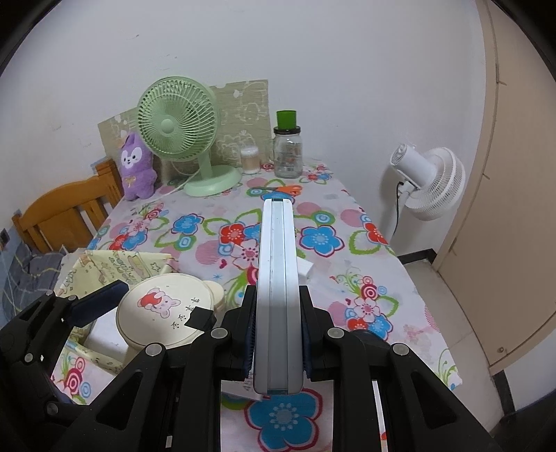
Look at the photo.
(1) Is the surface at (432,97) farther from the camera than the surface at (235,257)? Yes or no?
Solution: yes
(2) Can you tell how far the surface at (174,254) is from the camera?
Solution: 14.7 in
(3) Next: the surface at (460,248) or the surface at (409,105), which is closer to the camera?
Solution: the surface at (409,105)
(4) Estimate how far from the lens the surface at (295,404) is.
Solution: 7.2 in
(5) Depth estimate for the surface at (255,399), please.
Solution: 6.7 in
